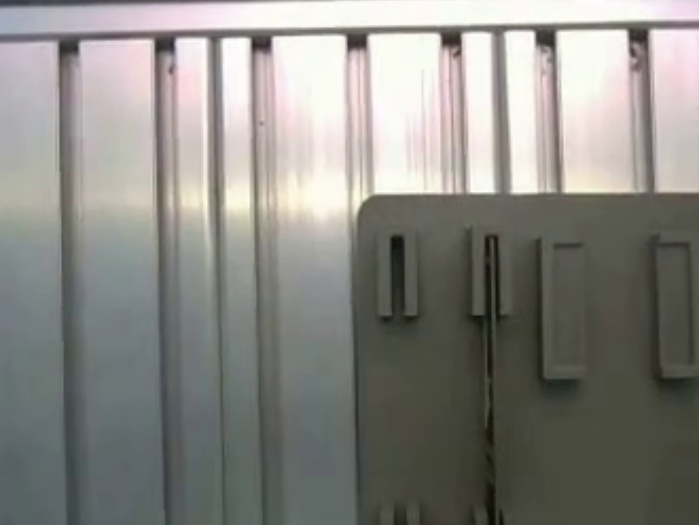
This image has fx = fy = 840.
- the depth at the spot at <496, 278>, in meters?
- 0.320 m
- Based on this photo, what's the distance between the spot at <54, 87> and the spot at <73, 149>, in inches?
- 1.0 in
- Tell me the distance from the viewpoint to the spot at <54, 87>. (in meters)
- 0.363 m
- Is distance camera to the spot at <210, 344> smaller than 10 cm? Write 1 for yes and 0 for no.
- 0
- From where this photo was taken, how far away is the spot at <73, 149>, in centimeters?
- 36.4 cm
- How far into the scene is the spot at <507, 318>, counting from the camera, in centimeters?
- 33.4 cm
